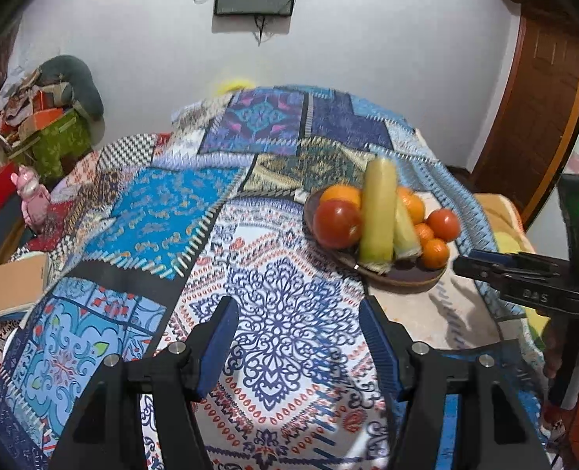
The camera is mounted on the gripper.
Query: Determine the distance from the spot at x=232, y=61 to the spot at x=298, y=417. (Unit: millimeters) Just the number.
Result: 1447
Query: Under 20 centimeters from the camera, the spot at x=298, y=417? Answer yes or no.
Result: yes
